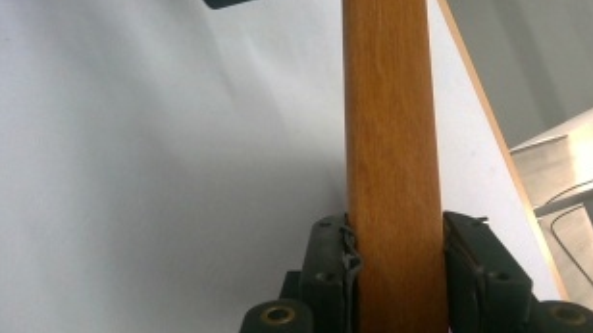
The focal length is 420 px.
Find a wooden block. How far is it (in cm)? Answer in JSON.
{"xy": [393, 197], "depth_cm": 9.6}
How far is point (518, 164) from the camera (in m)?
2.02
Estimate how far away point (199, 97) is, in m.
0.22
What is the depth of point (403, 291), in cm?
9.2
